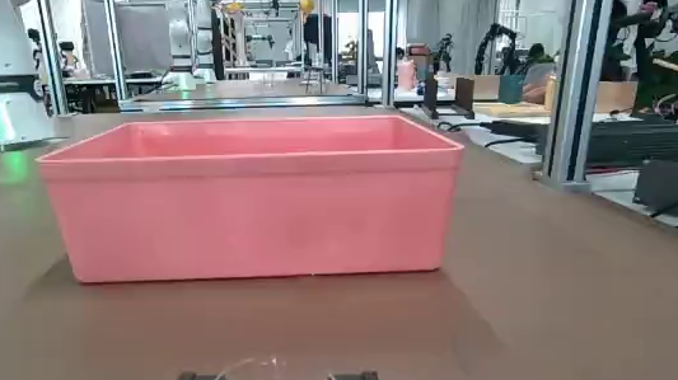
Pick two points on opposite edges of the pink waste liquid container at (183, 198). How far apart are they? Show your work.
Real span ≈ 30.1 cm
Opposite edges: (52, 204), (453, 190)
Span in the image = √((453 − 52)² + (204 − 190)²) = 401 px
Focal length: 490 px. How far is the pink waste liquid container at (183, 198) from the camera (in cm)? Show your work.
Depth = focal length × real span ÷ span in the image = 490 × 30.1 ÷ 401 = 36.8 cm
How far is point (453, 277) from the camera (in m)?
0.395
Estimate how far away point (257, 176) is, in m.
0.361
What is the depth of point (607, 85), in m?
1.554
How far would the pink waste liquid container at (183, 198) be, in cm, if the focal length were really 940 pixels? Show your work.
Depth = focal length × real span ÷ span in the image = 940 × 30.1 ÷ 401 = 70.6 cm
